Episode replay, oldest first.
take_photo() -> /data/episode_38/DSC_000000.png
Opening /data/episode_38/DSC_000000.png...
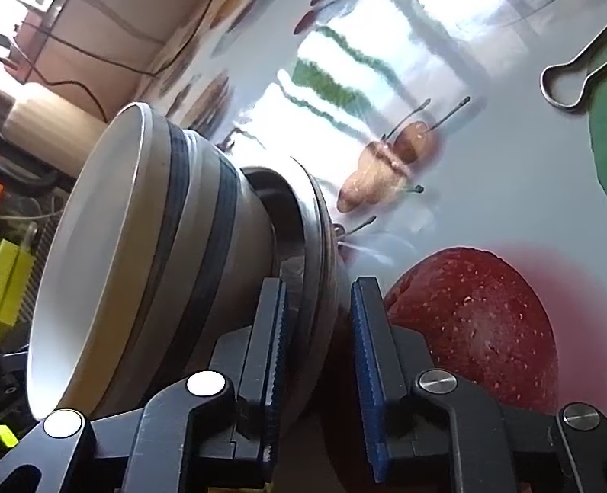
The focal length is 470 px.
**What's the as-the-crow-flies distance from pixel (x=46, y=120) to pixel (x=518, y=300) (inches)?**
27.5

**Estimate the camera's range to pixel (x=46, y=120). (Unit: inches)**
24.2

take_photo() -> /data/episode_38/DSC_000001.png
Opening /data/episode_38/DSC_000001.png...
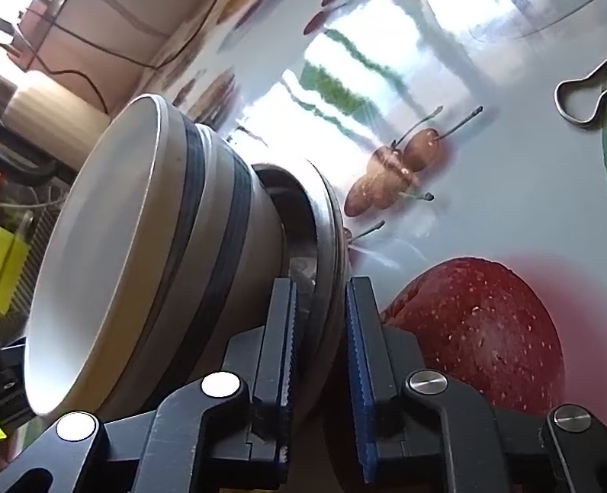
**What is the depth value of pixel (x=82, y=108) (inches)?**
25.8

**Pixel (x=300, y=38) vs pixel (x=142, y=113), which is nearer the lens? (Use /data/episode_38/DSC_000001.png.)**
pixel (x=142, y=113)

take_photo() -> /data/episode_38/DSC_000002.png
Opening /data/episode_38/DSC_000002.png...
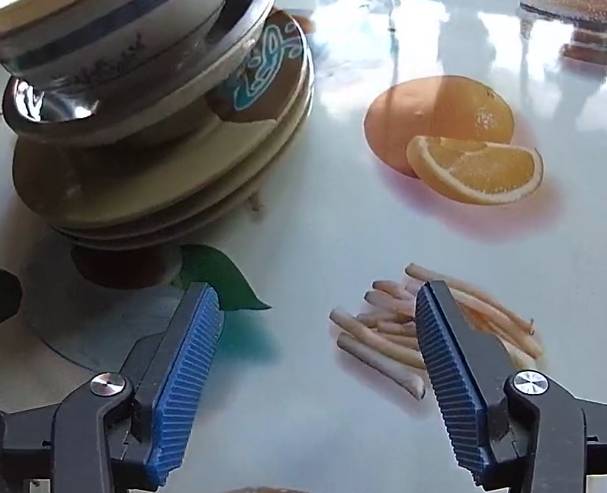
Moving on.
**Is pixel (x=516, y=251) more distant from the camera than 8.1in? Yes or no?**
No

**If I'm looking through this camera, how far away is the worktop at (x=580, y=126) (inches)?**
6.8

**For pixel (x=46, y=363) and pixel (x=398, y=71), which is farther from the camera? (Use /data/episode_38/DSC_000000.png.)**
pixel (x=398, y=71)

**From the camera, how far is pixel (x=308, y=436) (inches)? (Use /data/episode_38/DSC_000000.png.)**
6.1

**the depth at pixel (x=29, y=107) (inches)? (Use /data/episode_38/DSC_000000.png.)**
23.5

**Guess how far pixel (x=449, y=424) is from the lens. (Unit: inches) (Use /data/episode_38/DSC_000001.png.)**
2.8

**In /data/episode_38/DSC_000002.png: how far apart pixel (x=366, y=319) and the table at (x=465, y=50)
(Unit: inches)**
5.9

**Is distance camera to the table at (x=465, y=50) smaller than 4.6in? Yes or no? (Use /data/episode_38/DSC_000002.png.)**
No

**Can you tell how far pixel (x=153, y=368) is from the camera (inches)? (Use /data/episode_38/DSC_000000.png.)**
4.2

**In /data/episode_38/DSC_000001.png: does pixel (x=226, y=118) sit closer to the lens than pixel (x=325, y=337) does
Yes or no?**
No

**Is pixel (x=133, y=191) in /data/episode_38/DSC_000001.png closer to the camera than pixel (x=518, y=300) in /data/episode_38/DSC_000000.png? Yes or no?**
No

